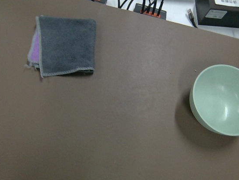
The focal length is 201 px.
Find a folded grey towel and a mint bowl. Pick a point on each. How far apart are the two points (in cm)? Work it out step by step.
Folded grey towel: at (64, 46), depth ≈ 40.9 cm
Mint bowl: at (225, 99), depth ≈ 40.3 cm
Offset across the image ≈ 34.0 cm
Depth offset = 40.9 - 40.3 = 0.6 cm
Distance = √(offset across the image² + depth offset²) = √(34.0² + 0.6²) = 34.0 cm
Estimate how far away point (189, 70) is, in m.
0.434
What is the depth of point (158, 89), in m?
0.414
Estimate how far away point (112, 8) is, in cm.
45.9
